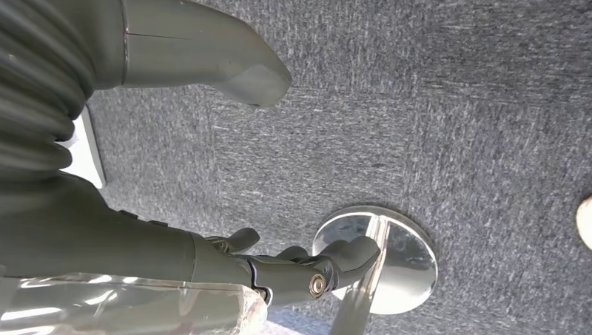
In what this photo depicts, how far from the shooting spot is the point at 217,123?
0.836 m

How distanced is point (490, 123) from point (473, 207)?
0.184 meters

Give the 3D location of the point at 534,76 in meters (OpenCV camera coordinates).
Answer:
(0.406, -0.155, 0.544)

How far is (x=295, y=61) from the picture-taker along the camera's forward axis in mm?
689

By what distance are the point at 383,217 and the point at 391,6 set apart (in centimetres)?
43.9

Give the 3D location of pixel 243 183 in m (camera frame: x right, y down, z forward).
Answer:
(-0.145, 0.046, 0.886)

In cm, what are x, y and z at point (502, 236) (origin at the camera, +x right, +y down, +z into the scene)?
(43.9, 14.7, 67.7)

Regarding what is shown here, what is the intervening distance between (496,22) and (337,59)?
279 mm

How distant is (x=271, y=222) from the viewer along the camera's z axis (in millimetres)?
909

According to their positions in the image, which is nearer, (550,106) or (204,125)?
(550,106)

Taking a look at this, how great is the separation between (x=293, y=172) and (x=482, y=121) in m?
0.426

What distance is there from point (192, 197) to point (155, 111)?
0.281m

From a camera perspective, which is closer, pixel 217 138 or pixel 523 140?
pixel 523 140

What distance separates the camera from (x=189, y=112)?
2.802 feet

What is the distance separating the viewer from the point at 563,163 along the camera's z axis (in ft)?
1.905

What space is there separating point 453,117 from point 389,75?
5.79 inches

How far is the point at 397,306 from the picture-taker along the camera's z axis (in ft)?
2.661

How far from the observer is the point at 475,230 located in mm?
693

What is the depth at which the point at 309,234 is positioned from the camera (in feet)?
2.862

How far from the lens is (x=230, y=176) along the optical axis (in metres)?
0.893

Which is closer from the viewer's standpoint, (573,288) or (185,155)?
(573,288)
